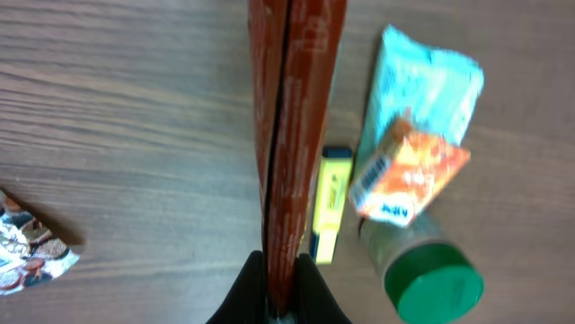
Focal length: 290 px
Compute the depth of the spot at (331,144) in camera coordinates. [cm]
23.7
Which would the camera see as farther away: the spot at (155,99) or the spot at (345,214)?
spot at (345,214)
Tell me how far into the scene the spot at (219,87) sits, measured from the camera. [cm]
20.6
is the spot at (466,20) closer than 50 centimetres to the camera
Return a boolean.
True
